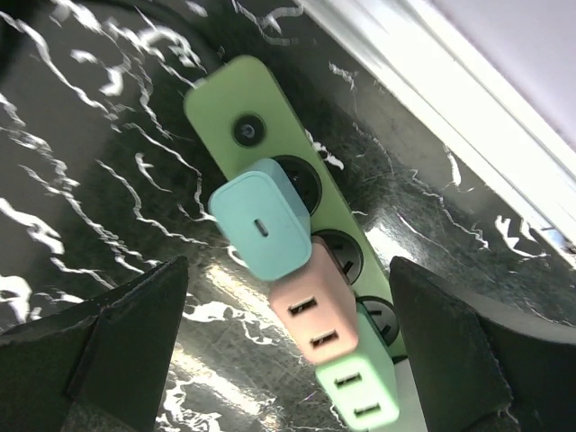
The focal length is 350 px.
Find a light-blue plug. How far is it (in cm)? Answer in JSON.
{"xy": [264, 229], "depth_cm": 13.6}
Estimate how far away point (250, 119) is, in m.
0.169
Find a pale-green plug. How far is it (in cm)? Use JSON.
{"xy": [363, 394], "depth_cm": 15.5}
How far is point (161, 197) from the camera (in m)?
0.215
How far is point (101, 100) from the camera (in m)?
0.201
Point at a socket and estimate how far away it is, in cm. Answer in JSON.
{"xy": [236, 99], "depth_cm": 16.8}
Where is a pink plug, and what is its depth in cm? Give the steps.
Position in the image: (316, 311)
Edges: (295, 271), (347, 353)
Size in pixels = √((347 - 295)² + (353 - 271)²) = 97 px
Physical size ≈ 4.2 cm
Depth = focal length × physical size / size in pixels = 350 × 4.2 / 97 = 15.2 cm
